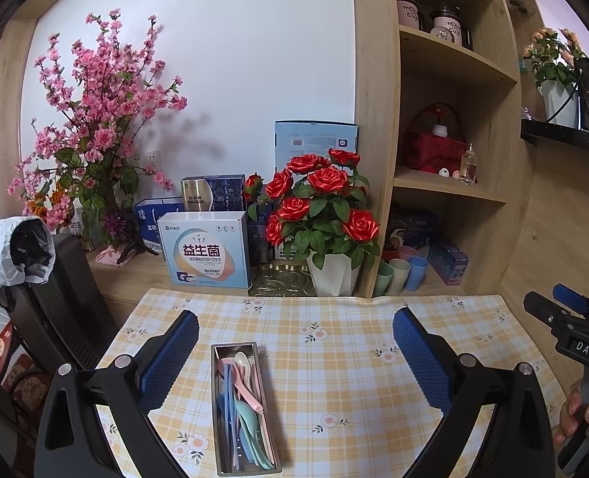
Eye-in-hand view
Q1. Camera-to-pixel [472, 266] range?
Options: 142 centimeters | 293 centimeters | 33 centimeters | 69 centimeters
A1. 69 centimeters

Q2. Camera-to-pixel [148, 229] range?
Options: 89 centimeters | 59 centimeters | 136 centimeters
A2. 89 centimeters

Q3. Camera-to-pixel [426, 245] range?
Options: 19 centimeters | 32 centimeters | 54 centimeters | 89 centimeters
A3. 89 centimeters

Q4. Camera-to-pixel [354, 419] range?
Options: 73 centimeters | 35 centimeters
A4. 35 centimeters

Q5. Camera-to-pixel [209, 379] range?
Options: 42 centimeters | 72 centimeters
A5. 42 centimeters

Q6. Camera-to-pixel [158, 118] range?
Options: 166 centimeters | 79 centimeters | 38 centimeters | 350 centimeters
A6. 79 centimeters

